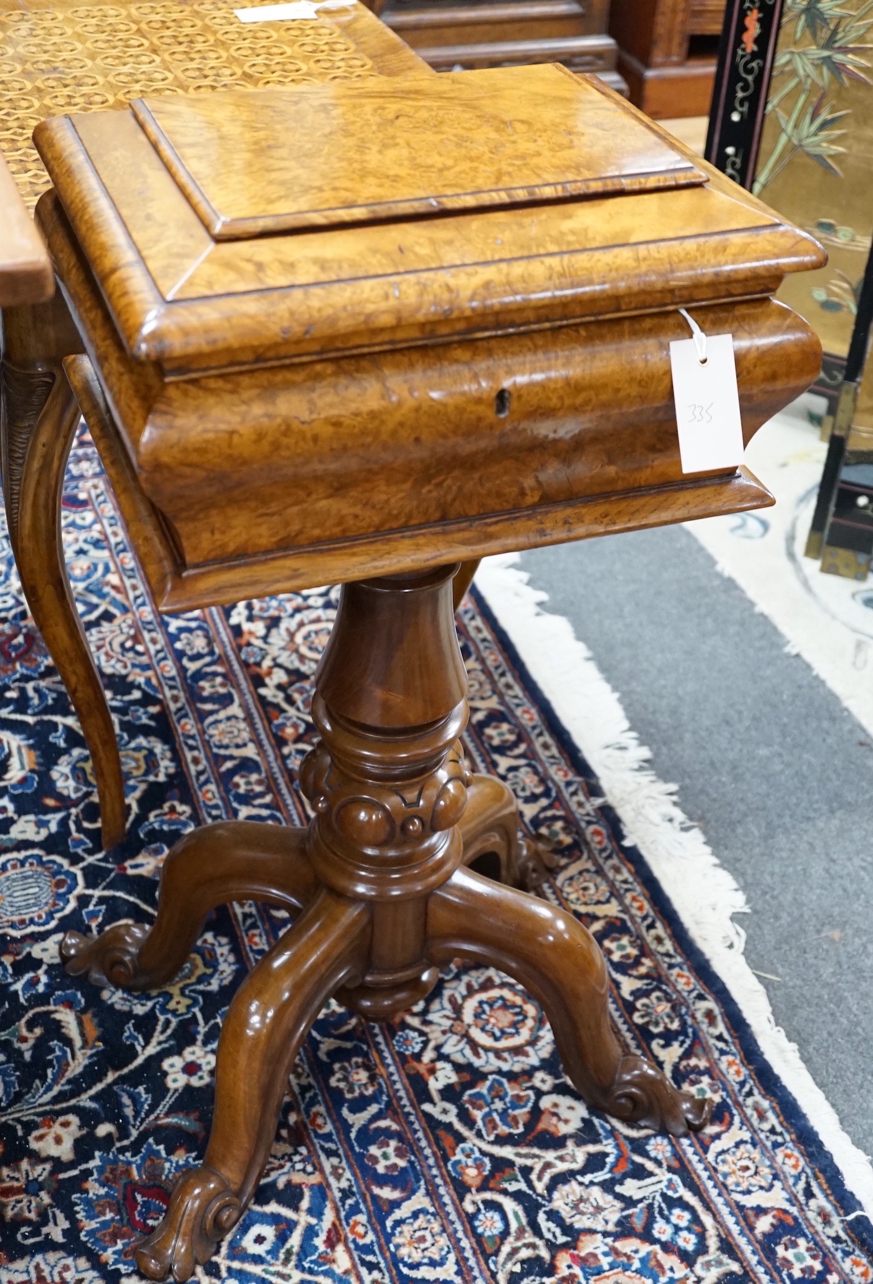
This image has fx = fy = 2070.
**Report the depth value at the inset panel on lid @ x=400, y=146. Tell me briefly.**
Somewhere near 1.25 m.

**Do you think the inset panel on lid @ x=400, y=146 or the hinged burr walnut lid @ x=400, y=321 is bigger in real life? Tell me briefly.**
the hinged burr walnut lid

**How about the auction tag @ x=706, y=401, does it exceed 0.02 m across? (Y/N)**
Y.

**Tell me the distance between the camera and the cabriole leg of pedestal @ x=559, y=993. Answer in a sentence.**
Its depth is about 1.51 m.

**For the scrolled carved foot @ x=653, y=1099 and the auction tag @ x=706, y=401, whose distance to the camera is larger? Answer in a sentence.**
It would be the scrolled carved foot.

